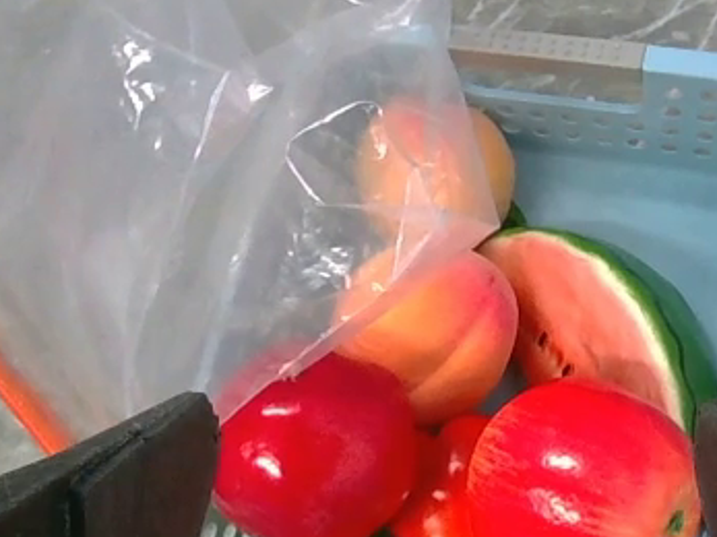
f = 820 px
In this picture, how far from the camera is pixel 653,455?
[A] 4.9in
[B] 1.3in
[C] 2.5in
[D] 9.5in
D
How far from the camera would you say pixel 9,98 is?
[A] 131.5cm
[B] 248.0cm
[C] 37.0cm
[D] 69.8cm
C
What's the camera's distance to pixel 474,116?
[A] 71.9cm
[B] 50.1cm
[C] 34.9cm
C
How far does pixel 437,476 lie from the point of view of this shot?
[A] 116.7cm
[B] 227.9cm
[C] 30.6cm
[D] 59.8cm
C
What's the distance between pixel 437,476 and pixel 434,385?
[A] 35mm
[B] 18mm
A
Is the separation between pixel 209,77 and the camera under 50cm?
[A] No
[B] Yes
B
